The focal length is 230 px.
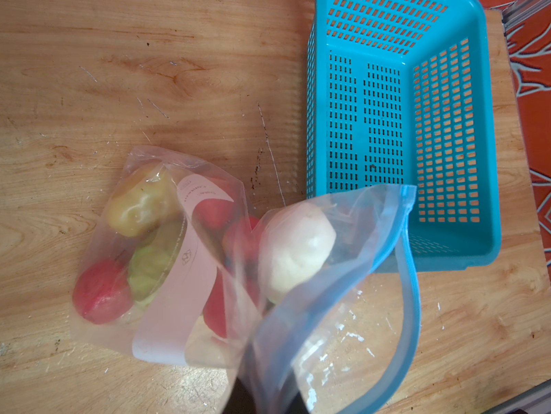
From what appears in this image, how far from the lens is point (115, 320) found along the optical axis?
23.9 cm

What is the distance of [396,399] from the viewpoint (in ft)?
1.251

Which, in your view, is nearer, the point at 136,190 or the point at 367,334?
the point at 136,190

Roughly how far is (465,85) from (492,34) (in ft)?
0.995

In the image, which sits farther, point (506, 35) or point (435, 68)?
point (506, 35)

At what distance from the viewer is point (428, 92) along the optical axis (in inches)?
15.37

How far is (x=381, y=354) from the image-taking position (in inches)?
14.89

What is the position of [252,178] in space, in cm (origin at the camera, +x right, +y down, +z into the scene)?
(-3.4, -3.9, 33.1)

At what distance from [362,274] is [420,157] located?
38.9 centimetres

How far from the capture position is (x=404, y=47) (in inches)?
15.44

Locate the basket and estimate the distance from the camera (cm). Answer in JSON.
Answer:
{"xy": [446, 125], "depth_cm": 36.7}

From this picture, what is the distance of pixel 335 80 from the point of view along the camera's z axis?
377 millimetres

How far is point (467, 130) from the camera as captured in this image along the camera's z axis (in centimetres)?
34.4

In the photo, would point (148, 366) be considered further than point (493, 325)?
No

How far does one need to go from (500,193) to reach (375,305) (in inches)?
13.74

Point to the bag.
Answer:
[178,286]

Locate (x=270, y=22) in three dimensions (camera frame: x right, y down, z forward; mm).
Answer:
(-8, -269, 352)

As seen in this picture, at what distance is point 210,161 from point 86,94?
168 mm

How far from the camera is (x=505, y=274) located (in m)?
0.470
